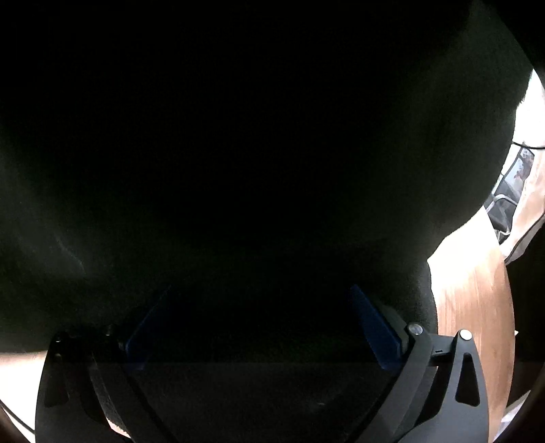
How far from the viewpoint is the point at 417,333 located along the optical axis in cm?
6.1

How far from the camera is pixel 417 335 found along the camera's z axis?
60 millimetres

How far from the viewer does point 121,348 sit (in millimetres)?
54

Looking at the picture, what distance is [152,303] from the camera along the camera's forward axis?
3.42 inches

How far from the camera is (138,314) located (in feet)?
0.25

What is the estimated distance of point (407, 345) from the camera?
0.188 feet

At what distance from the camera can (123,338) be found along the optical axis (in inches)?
2.29

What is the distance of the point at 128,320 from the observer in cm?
7.1
